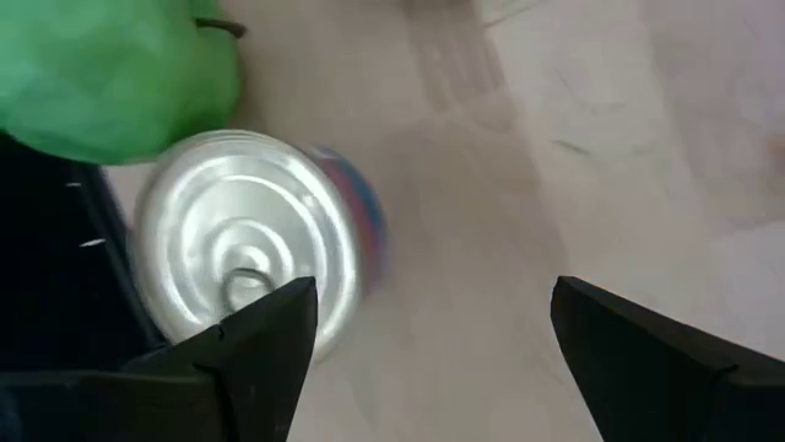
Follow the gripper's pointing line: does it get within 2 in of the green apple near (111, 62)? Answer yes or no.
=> No
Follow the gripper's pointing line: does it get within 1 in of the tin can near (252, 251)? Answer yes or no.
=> No
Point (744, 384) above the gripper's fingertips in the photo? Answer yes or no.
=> No
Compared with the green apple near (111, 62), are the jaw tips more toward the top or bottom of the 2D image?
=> Bottom
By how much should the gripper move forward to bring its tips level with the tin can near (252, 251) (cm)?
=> 2.0 cm
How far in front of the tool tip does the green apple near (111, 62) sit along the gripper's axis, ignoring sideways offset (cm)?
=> 1.6 cm
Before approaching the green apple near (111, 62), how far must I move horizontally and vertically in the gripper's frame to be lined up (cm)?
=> 8.6 cm to the left and 5.9 cm up
